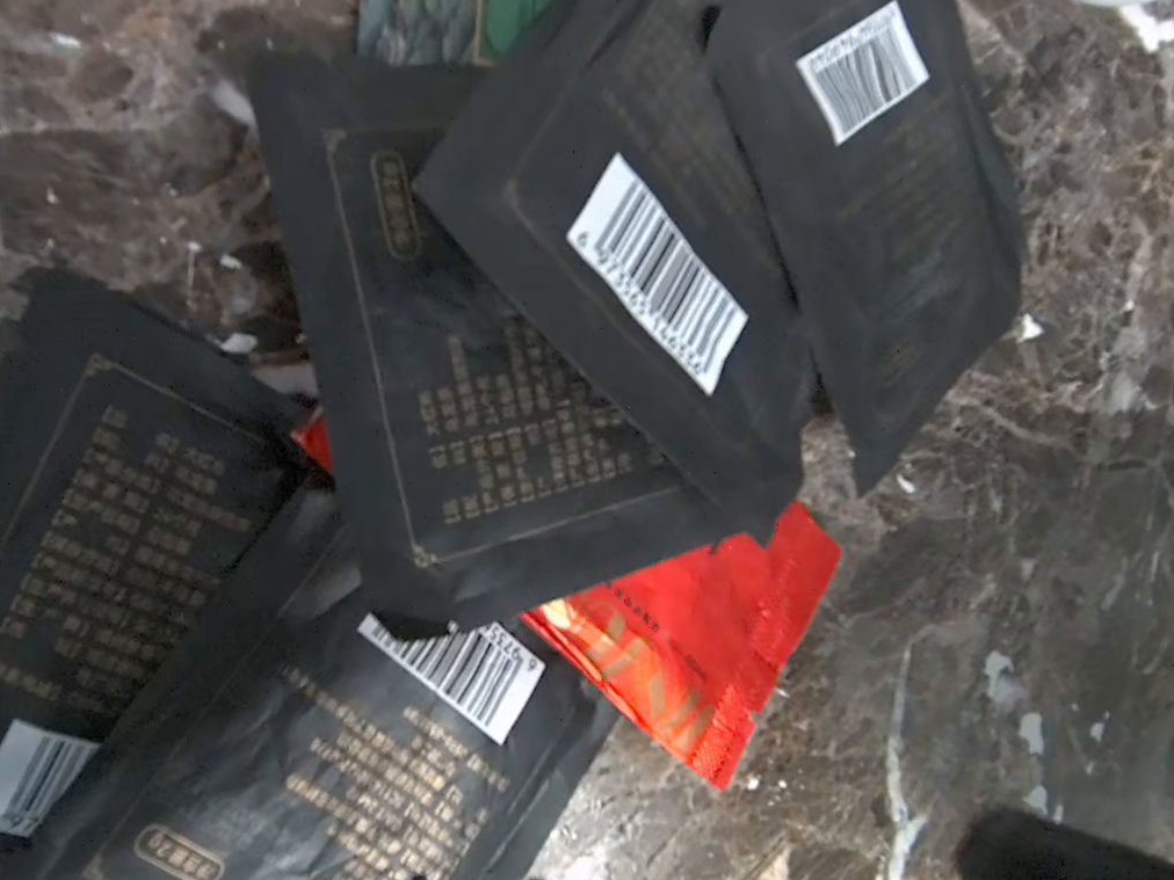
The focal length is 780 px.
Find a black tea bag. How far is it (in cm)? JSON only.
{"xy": [839, 43], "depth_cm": 14.6}
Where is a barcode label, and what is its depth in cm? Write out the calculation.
Location: (623, 231)
Endpoints: (591, 194), (726, 356)
Size in the image = sqrt((726 - 591)^2 + (356 - 194)^2) = 211 px
Physical size: about 3.5 cm
Distance = focal length * physical size / size in the image = 780 * 3.5 / 211 = 12.9 cm
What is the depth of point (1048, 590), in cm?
20.4
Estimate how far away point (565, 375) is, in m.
0.120
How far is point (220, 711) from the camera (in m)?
0.122
